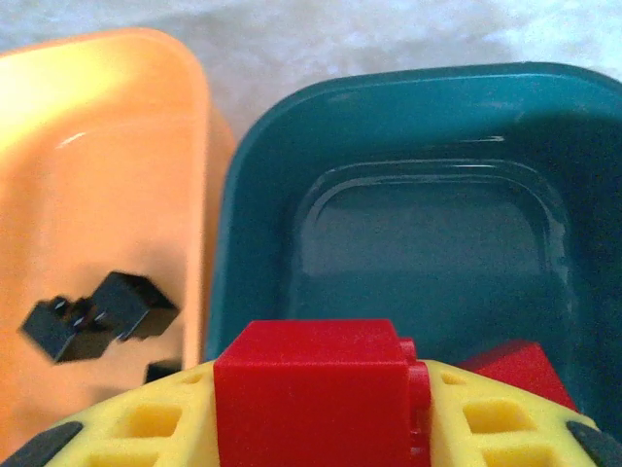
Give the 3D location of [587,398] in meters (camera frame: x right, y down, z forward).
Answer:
(0.120, 0.070, 0.164)

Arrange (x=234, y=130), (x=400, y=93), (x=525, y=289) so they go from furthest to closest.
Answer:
(x=234, y=130), (x=525, y=289), (x=400, y=93)

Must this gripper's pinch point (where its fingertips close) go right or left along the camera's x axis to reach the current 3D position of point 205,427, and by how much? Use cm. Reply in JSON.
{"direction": "left", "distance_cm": 1.8}

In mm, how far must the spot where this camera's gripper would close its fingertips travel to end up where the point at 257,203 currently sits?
97

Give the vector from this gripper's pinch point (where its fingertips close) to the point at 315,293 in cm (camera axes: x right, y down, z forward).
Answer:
(0.2, -0.6, 11.1)

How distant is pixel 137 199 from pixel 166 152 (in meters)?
0.035

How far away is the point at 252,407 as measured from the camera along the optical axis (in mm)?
68

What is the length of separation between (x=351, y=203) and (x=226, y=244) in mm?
81

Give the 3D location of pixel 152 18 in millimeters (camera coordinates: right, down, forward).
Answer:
(-113, -155, 268)

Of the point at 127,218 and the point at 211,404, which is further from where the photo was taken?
the point at 127,218

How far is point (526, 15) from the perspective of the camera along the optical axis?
212 millimetres

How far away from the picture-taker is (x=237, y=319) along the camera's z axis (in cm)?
15.7

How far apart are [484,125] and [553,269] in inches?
2.98

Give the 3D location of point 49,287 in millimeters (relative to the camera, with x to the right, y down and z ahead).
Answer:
(-165, 31, 238)

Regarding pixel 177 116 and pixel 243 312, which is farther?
pixel 177 116

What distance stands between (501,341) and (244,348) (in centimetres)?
15.0

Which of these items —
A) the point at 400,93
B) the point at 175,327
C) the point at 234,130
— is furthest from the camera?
the point at 234,130

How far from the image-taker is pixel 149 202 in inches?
9.25

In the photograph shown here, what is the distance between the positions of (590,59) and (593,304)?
0.130 metres

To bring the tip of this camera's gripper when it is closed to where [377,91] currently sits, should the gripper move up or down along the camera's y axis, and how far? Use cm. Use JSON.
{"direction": "up", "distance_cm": 9.3}

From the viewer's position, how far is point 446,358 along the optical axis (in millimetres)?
184

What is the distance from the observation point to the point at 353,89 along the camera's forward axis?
152 mm

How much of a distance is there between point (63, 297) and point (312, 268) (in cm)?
13.6

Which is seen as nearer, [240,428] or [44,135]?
[240,428]

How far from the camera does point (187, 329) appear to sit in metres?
0.148

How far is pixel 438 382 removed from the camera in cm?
7.6

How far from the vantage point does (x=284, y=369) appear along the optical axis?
0.067 m
